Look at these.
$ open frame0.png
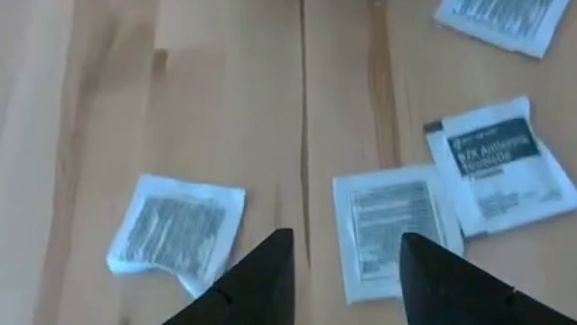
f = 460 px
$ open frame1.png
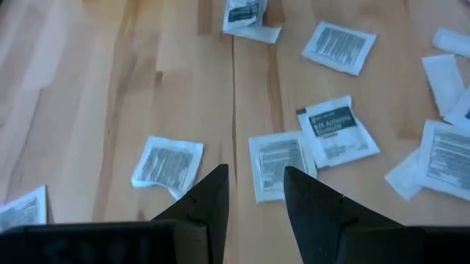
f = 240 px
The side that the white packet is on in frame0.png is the right.
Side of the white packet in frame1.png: right.
